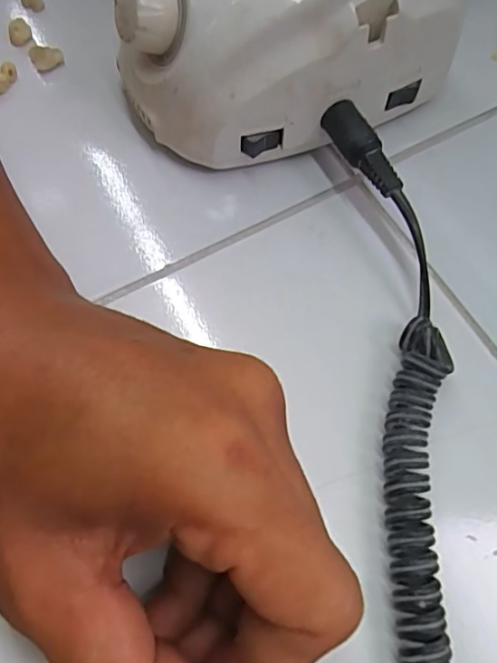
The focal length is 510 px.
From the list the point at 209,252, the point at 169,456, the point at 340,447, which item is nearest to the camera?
the point at 169,456

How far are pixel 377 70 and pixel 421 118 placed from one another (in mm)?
52

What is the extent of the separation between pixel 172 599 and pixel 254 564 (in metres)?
0.058

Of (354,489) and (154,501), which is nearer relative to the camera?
(154,501)

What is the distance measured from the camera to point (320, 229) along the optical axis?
22.7 centimetres

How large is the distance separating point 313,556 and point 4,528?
72 mm

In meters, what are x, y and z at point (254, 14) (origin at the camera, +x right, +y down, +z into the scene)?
(0.002, -0.117, 0.176)

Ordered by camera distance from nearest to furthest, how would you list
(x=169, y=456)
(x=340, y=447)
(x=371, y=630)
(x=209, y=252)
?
(x=169, y=456) → (x=371, y=630) → (x=340, y=447) → (x=209, y=252)

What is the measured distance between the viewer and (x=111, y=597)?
136 mm

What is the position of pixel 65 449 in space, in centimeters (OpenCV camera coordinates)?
(-4.1, 2.6, 11.6)

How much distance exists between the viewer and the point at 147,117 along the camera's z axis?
0.219 meters

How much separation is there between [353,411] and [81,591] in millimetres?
113

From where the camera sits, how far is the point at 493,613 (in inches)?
7.12

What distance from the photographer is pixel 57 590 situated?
128 millimetres

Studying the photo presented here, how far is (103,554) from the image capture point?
131 millimetres

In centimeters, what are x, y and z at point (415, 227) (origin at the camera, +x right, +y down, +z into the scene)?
(6.7, -4.2, 20.3)

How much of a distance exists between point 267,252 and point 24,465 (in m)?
0.136

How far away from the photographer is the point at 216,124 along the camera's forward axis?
0.203 metres

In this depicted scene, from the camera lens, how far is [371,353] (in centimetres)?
20.9

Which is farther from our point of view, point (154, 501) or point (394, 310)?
point (394, 310)

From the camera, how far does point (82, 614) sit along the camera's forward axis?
13.0 cm

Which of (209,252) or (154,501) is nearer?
(154,501)

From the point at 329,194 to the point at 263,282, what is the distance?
5.4 centimetres
